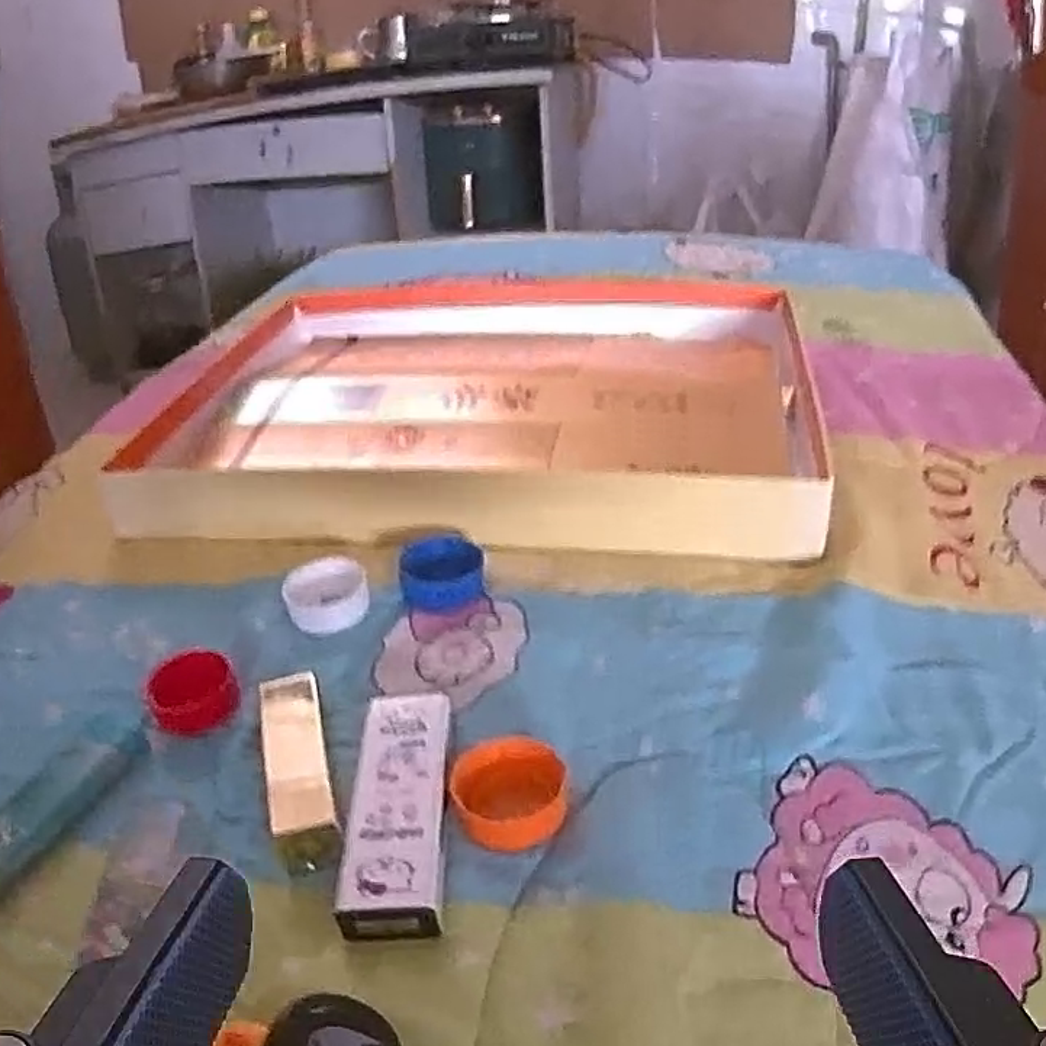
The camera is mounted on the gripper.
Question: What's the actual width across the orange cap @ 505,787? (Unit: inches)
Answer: 1.2 inches.

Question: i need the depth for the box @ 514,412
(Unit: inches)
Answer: 16.2 inches.

